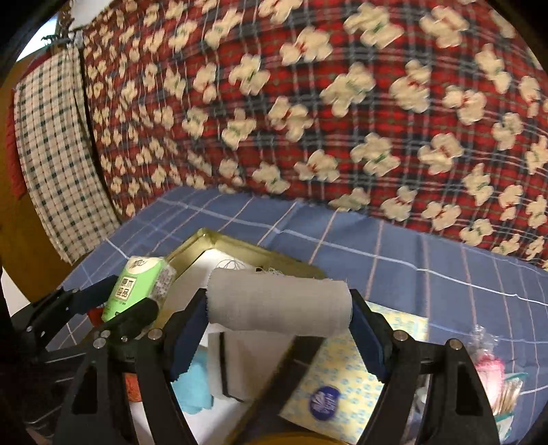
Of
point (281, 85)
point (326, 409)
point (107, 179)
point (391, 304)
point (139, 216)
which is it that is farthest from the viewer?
point (107, 179)

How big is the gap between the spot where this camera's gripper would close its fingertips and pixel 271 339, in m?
0.06

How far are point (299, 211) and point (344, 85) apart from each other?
24.0 cm

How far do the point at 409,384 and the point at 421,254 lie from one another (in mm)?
308

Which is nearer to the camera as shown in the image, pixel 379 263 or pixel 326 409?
pixel 326 409

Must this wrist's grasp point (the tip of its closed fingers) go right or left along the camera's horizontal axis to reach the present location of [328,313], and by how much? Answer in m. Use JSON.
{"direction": "right", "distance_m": 0.024}

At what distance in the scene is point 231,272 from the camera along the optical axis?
4.43 inches

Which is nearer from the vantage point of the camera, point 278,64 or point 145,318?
point 145,318

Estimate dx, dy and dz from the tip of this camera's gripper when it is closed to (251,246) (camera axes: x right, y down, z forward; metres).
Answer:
(-0.033, -0.023, 0.139)

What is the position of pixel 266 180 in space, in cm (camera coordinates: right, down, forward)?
(-1.9, -11.0, 40.6)

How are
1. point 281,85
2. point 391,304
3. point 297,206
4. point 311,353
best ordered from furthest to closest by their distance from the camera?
point 297,206 > point 281,85 > point 391,304 > point 311,353

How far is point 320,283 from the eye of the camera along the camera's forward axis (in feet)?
0.35

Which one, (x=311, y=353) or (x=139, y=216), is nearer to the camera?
(x=311, y=353)

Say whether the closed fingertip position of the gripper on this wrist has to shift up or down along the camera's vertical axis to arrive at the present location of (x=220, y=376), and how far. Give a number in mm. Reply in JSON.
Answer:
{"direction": "down", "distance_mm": 72}

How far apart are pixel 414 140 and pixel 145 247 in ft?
1.63

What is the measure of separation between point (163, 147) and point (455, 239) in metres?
0.73

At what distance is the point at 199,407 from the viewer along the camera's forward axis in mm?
141

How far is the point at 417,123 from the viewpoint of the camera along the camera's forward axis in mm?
217

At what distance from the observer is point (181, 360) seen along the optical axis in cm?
6.7

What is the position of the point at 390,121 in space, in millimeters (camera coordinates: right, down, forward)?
(162, -163, 235)

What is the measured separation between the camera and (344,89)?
23.0 cm

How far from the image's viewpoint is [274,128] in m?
0.32

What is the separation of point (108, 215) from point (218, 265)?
0.81 m

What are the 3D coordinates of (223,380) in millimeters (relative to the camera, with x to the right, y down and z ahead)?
(-41, 111, 130)

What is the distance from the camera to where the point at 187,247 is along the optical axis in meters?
0.28

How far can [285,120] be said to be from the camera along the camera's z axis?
30.1 centimetres

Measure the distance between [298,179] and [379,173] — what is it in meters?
0.15
